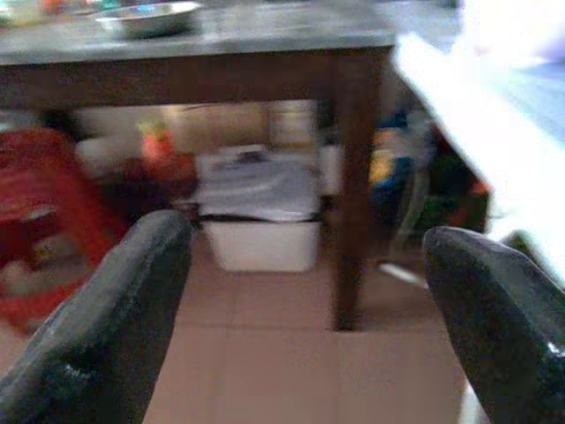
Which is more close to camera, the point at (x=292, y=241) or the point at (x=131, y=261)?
point at (x=131, y=261)
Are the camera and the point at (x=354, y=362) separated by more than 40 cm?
yes
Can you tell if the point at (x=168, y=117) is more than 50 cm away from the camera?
yes
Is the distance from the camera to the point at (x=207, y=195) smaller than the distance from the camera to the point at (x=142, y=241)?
no
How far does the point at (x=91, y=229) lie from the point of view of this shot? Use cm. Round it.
89
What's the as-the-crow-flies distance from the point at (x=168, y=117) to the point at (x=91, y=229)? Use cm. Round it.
37
